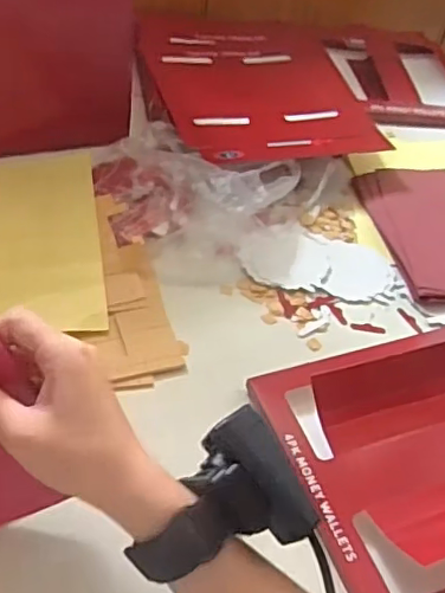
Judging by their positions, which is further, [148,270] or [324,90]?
[324,90]

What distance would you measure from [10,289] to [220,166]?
21.9 cm

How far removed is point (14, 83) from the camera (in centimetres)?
59.4

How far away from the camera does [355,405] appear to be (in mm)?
502

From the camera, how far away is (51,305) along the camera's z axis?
1.647 ft

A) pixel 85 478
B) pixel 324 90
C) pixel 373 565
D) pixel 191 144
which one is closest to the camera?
pixel 85 478

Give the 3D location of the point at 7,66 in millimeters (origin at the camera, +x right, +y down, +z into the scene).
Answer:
(-193, -205, 585)

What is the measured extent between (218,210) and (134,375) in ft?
0.518

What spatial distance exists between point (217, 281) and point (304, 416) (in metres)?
0.150

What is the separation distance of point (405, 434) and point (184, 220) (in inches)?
10.08

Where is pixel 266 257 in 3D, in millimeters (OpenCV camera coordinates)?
(38, -33, 578)

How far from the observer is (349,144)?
65.2cm

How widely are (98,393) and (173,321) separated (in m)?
0.203

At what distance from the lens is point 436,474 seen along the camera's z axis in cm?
48.0

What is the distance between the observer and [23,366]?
13.77 inches

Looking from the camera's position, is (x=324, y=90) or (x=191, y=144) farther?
(x=324, y=90)

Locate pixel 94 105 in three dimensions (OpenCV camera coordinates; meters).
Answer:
(-0.123, -0.181, 0.626)

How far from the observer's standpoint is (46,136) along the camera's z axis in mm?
631

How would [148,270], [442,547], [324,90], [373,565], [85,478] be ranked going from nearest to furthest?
[85,478] < [373,565] < [442,547] < [148,270] < [324,90]

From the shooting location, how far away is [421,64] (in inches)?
34.43

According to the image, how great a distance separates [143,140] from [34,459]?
0.397 meters

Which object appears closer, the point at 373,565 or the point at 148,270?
the point at 373,565

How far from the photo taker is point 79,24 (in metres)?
0.581
